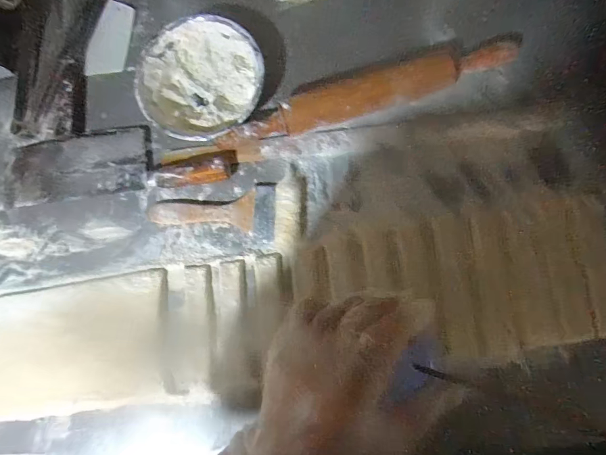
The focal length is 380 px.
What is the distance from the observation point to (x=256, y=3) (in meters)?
0.533

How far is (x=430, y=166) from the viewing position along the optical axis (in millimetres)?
480

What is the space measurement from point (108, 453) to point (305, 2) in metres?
0.632

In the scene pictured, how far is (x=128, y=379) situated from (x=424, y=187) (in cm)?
44.0

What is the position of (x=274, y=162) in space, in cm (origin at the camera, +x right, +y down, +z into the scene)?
(-3.6, -8.2, 48.1)

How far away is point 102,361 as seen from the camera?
47.2 centimetres

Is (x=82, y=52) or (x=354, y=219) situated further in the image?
(x=82, y=52)

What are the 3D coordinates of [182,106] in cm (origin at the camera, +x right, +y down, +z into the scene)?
(-16.0, -16.1, 50.3)

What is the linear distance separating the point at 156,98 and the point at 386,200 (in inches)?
12.70

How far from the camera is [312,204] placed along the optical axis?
18.81 inches

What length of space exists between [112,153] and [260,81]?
0.705ft

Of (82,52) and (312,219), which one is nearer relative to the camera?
(312,219)

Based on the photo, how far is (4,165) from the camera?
19.70 inches

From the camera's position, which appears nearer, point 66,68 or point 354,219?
point 354,219

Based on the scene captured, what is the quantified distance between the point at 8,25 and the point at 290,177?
1.301 feet

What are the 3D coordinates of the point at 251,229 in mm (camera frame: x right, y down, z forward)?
(-65, 3, 478)

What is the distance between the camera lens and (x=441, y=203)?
46.5 cm

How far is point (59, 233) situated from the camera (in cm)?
49.0

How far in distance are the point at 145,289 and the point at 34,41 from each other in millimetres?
357

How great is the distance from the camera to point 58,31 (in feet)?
1.684

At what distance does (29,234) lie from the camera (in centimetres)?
49.1
